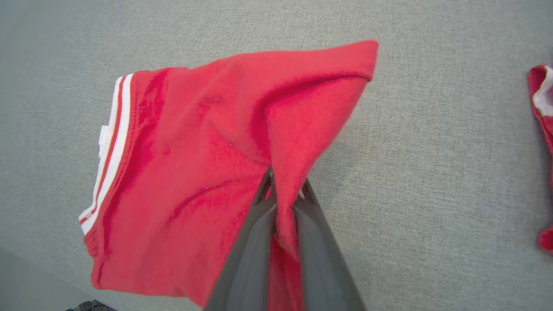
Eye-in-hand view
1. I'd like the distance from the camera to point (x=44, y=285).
0.227 m.
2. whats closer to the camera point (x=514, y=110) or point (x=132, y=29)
Point (x=514, y=110).
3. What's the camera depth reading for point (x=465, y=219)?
0.145 m.
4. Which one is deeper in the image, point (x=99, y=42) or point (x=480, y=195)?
Point (x=99, y=42).
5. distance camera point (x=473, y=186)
0.149 m.
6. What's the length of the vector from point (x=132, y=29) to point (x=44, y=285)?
0.326 m.
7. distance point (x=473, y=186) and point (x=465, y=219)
0.025 m.
